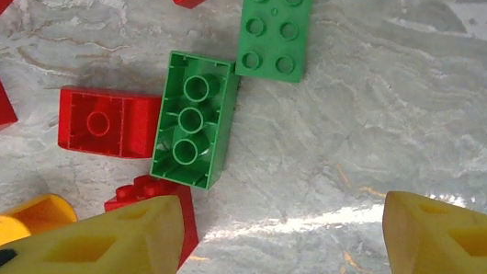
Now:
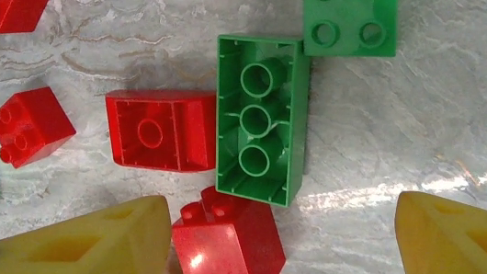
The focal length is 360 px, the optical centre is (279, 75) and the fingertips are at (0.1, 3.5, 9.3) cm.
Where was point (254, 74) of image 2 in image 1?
[194, 84]
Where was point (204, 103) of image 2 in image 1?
[150, 103]
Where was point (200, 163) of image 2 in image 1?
[139, 152]
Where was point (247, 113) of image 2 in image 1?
[185, 114]
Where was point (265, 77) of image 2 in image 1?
[202, 87]
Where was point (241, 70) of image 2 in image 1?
[185, 79]
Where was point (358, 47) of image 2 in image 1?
[274, 73]
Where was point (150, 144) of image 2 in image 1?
[96, 133]
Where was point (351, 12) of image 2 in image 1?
[272, 47]
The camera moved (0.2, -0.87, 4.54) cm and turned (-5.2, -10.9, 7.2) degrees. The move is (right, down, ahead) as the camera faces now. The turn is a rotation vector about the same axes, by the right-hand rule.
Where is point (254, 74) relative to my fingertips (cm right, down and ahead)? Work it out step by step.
In image 1: (194, 84)
Lens distortion: small
With the camera's turn undone = (194, 84) rotated by (5.2, 10.9, -7.2) degrees = (264, 58)
Shift in y = 58 - 74 = -16 px
Pixels from centre = 58 - 75 = -17 px
Depth = (focal length * move down - pixels from centre * move ahead) / shift = (360 * (-0.87) - (-17) * 4.54) / (-16) = (-313.2 - (-77.18)) / (-16) = -236.02 / (-16) = 14.8 cm
Right of the camera = (x - centre x) * depth / focal length = (254 - 279) * 14.8 / 360 = -1.0 cm
Down from the camera = (y - centre y) * depth / focal length = (74 - 75) * 14.8 / 360 = 0.0 cm
From the fingertips = (right, down, depth) - fingertips = (-1.0, 0.0, 14.8) - (0.1, 3.5, 9.3) = (-1.1, -3.5, 5.5) cm
Between the fingers? no
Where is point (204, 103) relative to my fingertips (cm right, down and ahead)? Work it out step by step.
In image 1: (150, 103)
Lens distortion: small
With the camera's turn undone = (150, 103) rotated by (5.2, 10.9, -7.2) degrees = (226, 81)
Shift in x = 226 - 204 = 22 px
Pixels from centre = 226 - 279 = -53 px
Depth = (focal length * move right - pixels from centre * move ahead) / shift = (360 * 0.2 - (-53) * 4.54) / 22 = (72 - (-240.62)) / 22 = 312.62 / 22 = 14.2 cm
Right of the camera = (x - centre x) * depth / focal length = (204 - 279) * 14.2 / 360 = -3.0 cm
Down from the camera = (y - centre y) * depth / focal length = (103 - 75) * 14.2 / 360 = 1.1 cm
From the fingertips = (right, down, depth) - fingertips = (-3.0, 1.1, 14.2) - (0.1, 3.5, 9.3) = (-3.1, -2.4, 4.9) cm
Between the fingers? no
